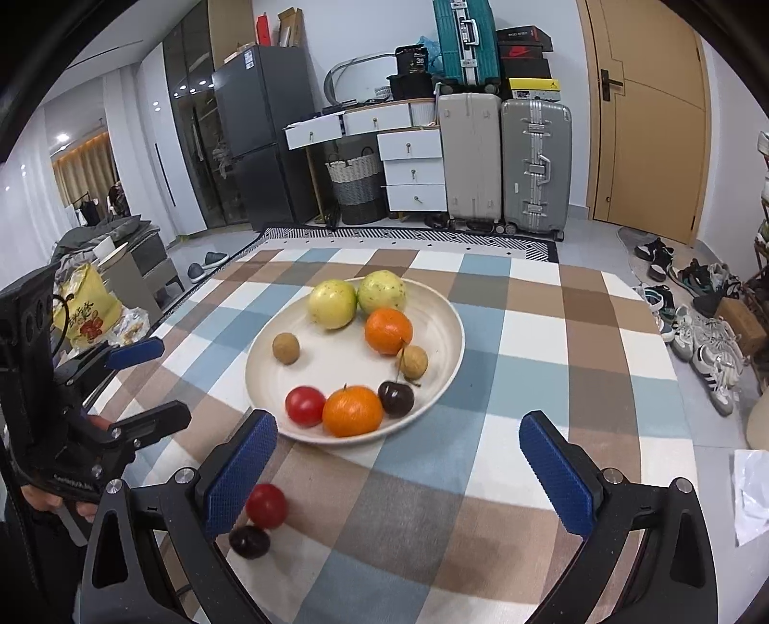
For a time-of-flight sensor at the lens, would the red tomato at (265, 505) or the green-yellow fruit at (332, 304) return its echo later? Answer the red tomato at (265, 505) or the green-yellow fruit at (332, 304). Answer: The green-yellow fruit
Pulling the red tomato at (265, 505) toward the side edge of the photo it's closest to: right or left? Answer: Left
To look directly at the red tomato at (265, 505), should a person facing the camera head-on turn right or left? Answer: Right
